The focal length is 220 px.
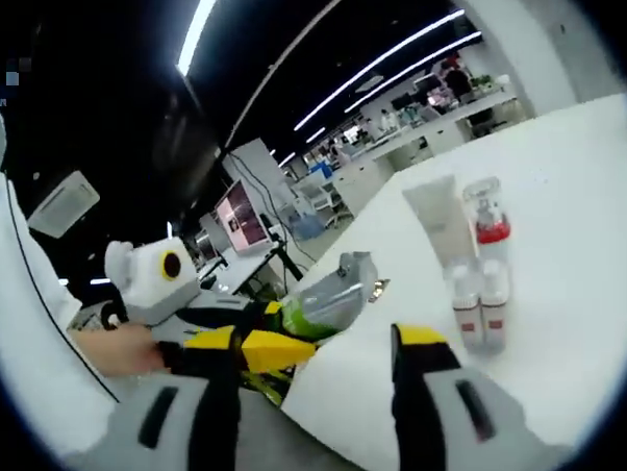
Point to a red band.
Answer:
(494, 232)

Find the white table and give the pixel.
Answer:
(577,242)

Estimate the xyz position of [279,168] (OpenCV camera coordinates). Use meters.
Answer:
(-0.756, -1.495, 4.676)

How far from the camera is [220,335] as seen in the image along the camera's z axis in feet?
0.306

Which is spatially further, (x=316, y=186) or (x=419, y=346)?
(x=316, y=186)

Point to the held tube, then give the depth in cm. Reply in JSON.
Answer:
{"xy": [327, 294], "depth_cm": 13.3}

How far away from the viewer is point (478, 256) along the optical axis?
0.159 m

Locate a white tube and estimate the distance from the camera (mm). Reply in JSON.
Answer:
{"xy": [442, 219], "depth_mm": 186}

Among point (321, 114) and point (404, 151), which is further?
point (321, 114)

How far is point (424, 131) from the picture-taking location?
216.2 cm

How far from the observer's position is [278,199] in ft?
14.221

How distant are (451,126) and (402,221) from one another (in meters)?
1.891

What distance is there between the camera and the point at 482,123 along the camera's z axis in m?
2.017

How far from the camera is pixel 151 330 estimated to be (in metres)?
0.142

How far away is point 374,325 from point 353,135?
5284 millimetres

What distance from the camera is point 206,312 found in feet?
0.556

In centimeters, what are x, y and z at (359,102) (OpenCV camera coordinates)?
(114.8, -328.8, 461.6)

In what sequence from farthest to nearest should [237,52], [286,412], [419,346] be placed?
[237,52] → [286,412] → [419,346]

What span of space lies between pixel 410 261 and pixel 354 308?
0.338 metres

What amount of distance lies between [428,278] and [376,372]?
18.4 centimetres

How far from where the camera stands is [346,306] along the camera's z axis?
0.124 metres
